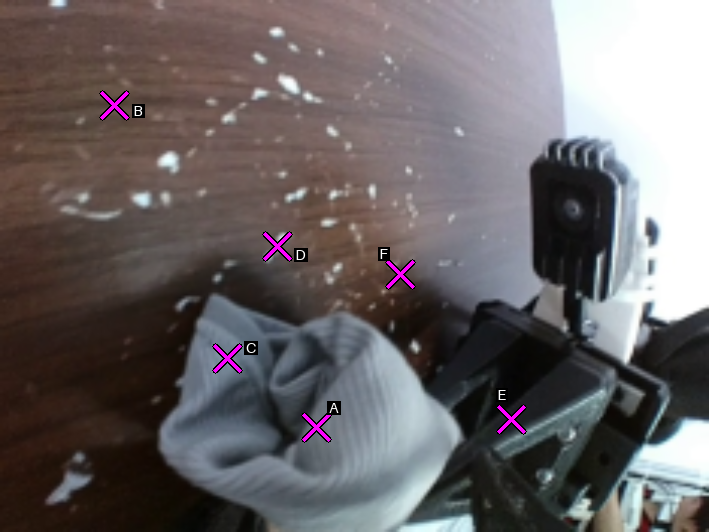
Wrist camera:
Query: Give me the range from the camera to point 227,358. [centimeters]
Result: 7.4 centimeters
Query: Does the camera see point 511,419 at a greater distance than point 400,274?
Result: no
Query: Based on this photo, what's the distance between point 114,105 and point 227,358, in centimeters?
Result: 5.7 centimeters
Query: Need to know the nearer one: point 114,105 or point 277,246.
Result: point 114,105
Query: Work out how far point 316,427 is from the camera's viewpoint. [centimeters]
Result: 6.6 centimeters
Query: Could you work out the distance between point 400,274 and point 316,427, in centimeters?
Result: 8.3 centimeters
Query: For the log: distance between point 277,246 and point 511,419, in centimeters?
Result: 8.6 centimeters
